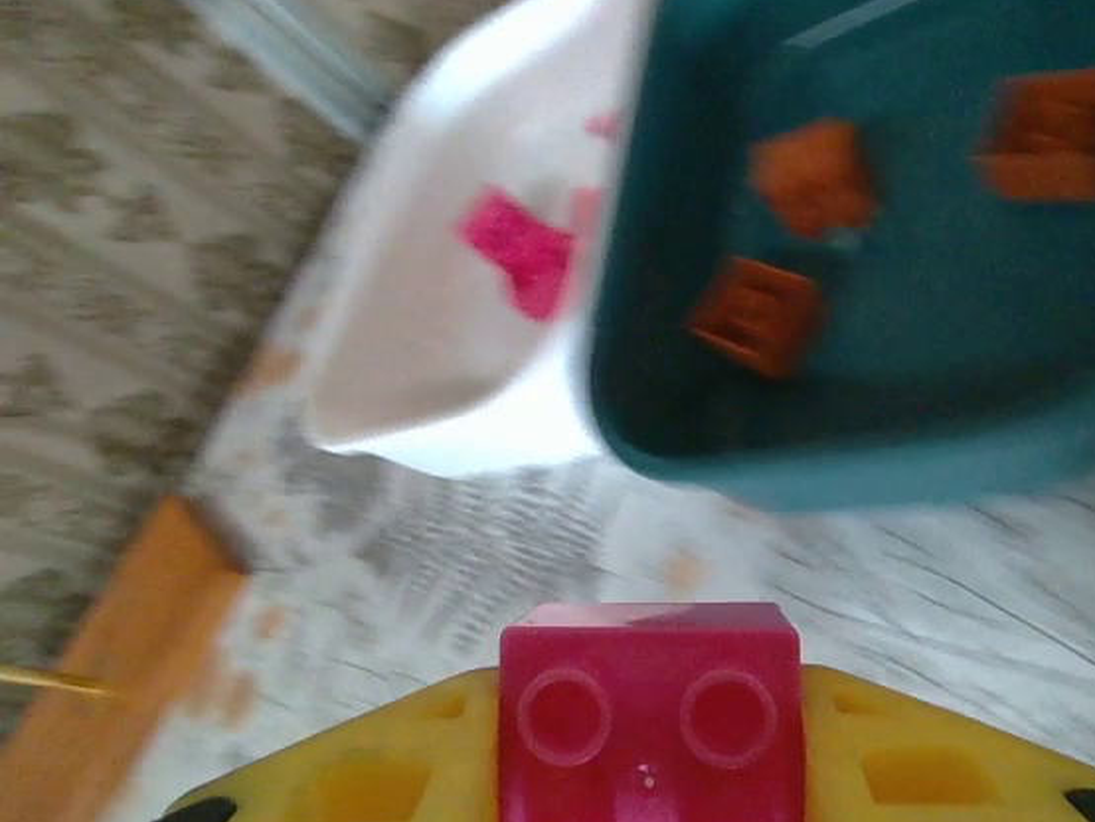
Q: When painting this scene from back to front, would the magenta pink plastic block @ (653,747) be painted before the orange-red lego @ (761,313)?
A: no
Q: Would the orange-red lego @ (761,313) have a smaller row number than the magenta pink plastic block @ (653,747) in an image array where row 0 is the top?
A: yes
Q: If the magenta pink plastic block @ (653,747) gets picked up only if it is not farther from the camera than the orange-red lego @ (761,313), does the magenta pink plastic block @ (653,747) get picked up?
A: yes
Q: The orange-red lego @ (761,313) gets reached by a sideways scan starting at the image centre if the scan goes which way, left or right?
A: right
